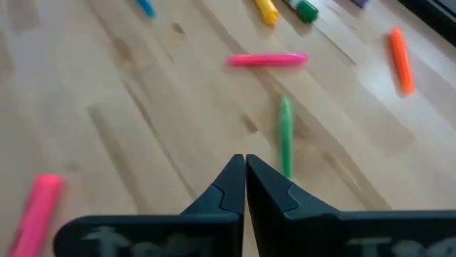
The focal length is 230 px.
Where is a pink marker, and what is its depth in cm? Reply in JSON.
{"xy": [267, 60], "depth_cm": 25.5}
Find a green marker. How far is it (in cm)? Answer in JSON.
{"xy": [285, 135], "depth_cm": 22.9}
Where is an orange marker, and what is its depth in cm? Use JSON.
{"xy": [400, 48], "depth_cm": 27.3}
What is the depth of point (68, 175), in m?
0.207
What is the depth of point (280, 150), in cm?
22.7
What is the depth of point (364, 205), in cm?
21.0
